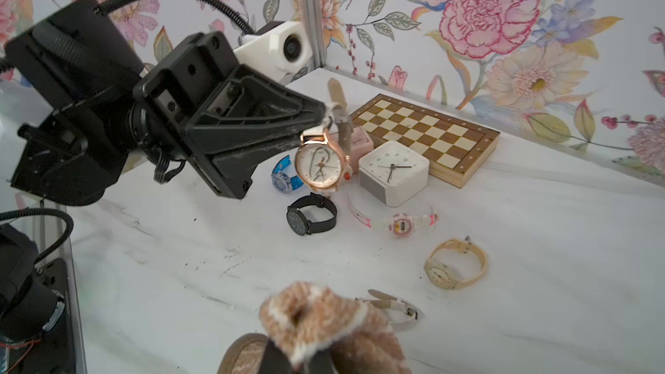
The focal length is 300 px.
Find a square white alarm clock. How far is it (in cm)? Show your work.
Position in the image: (392, 167)
Opposite edges: (370, 152), (418, 191)
Apparent size = sqrt((418 - 370)^2 + (191 - 152)^2) = 62 px
Real size: about 9.4 cm
Depth = focal length * real size / apparent size = 300 * 9.4 / 62 = 45.5 cm
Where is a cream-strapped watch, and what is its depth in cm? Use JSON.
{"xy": [439, 271], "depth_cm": 35.1}
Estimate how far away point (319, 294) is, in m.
0.081
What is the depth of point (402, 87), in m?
0.732
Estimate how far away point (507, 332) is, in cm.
30.7
